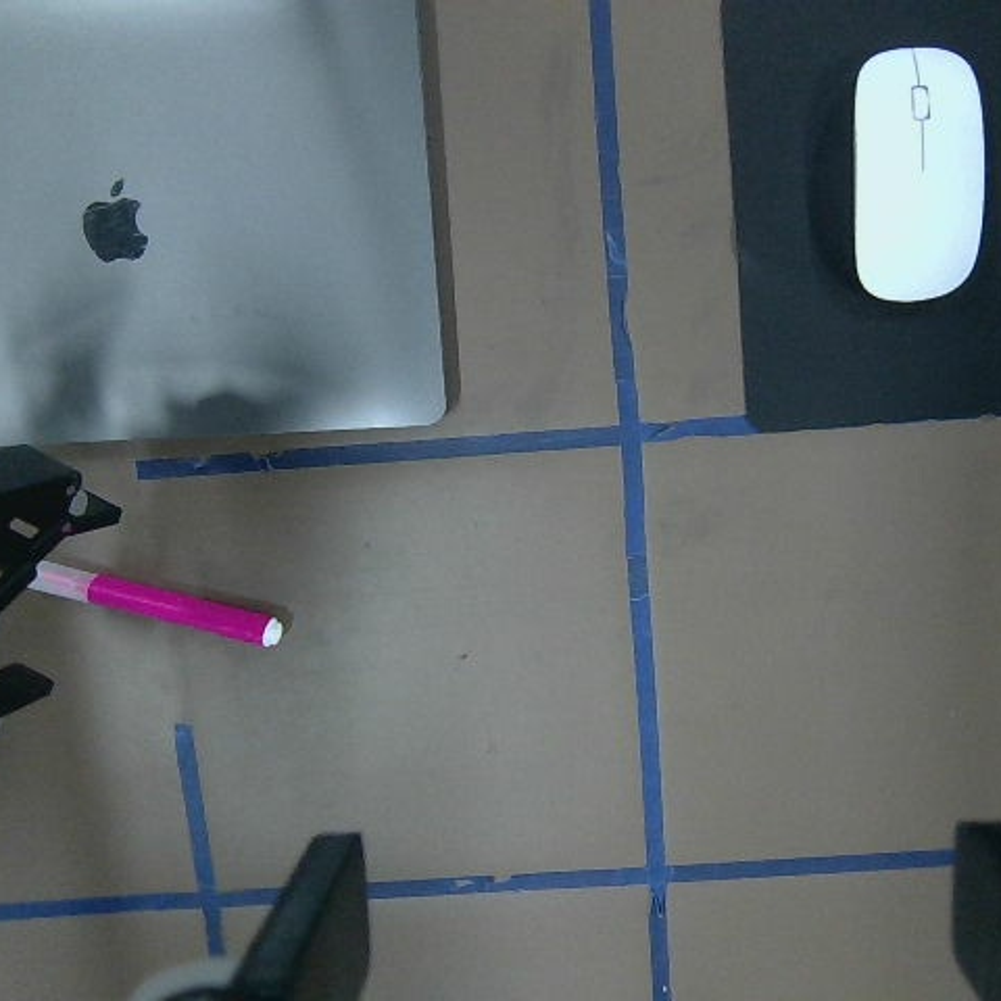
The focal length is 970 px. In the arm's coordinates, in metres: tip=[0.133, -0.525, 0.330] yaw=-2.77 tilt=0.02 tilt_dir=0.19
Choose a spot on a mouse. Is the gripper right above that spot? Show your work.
Mouse: at (918, 94)
Spot straight below the gripper: (623, 543)
Gap right in the picture: about 0.136 m
Gap up in the picture: about 0.206 m
Picture right, in the arm's axes = (cos(yaw), sin(yaw)) = (cos(-2.77), sin(-2.77)) = (-0.932, -0.363)
Picture up, in the arm's axes = (-sin(yaw), cos(yaw)) = (0.363, -0.932)
Move = gap right * picture right + gap up * picture up = 0.136 * (-0.932, -0.363) + 0.206 * (0.363, -0.932) = (-0.052, -0.241) m
Goal = tip + move = (0.133, -0.525) + (-0.052, -0.241) = (0.081, -0.766) m
Length of the move = sqrt((-0.052)^2 + (-0.241)^2) = 0.247 m
Lined up (within 0.02 m)? 0.247 >= 0.02, so no
